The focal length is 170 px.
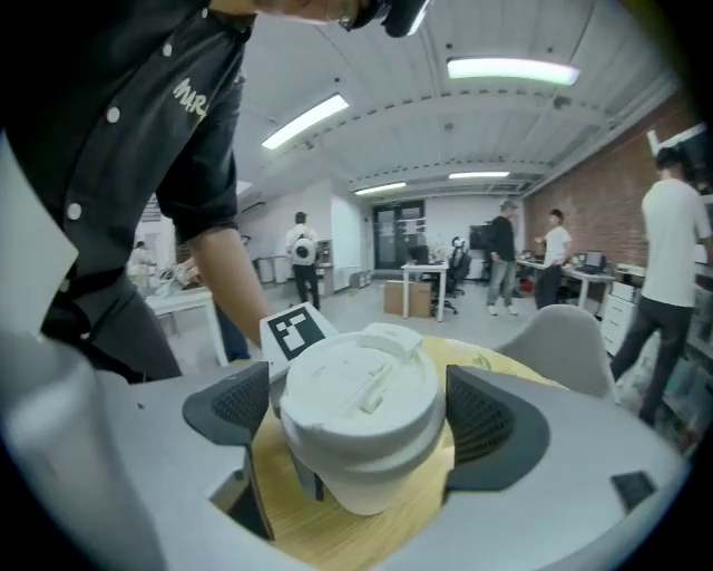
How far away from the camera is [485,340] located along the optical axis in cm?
163.9

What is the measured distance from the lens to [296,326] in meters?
0.194

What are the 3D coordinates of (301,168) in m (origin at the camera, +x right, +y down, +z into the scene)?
(-1.168, -2.535, 3.249)

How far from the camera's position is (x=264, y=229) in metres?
5.014

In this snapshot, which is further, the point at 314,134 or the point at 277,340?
the point at 314,134

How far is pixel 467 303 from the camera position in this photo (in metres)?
2.848

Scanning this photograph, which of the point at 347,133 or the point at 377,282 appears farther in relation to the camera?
the point at 377,282

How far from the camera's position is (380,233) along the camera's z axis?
593.0 cm

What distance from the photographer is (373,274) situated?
6.126m

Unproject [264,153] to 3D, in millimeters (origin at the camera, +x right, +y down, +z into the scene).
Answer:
(-1646, -2390, 2444)

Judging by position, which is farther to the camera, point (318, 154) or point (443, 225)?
point (443, 225)

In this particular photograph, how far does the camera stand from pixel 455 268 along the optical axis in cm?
234.6

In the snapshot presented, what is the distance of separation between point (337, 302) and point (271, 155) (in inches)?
126.73

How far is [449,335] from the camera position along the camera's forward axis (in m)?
1.889

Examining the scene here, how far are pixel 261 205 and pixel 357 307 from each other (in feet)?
14.492

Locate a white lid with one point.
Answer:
[359, 405]

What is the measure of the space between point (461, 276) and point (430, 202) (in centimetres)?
366.2

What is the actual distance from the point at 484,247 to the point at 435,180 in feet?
8.165

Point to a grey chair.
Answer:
[563,336]
